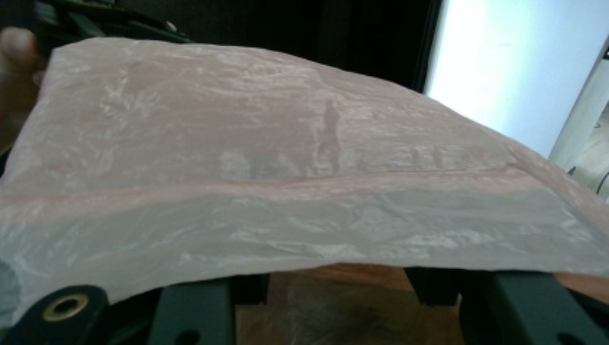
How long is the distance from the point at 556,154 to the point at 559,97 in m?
0.339

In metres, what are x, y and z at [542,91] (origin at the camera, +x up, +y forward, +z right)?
(0.374, 1.435, 1.105)

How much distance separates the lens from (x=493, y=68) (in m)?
1.529

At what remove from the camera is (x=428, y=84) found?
5.721 ft

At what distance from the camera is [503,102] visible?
1556 millimetres

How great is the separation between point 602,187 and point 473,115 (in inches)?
38.61

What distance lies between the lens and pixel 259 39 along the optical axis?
1338 millimetres

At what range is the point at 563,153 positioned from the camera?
166.5 centimetres

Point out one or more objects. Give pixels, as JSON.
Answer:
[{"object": "translucent pink plastic bag", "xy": [287, 160]}]

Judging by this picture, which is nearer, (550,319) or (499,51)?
(550,319)

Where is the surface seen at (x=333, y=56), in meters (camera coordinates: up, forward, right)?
(0.596, 1.615, 0.157)

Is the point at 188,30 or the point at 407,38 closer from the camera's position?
the point at 188,30

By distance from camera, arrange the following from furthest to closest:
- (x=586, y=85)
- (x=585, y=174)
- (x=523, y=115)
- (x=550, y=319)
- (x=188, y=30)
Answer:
(x=585, y=174) > (x=523, y=115) > (x=586, y=85) > (x=188, y=30) > (x=550, y=319)

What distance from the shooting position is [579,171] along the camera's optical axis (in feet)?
6.833

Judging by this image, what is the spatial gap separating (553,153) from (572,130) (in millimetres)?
162

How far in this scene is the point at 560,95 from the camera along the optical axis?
139.8cm

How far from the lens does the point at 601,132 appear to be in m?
2.708

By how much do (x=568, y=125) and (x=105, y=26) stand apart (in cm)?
187.3
